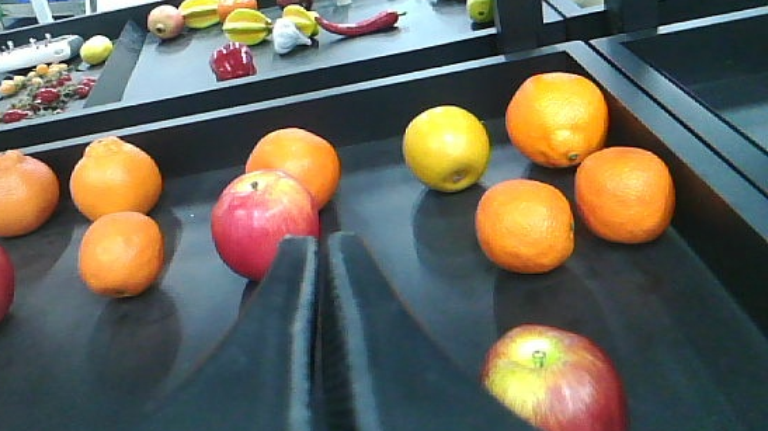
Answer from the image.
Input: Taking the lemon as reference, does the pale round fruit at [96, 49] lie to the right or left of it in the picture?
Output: left
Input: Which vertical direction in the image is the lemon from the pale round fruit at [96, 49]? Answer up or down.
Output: down
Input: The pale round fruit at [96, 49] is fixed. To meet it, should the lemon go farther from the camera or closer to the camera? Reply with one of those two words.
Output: farther
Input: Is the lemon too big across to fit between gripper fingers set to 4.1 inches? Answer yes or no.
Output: No
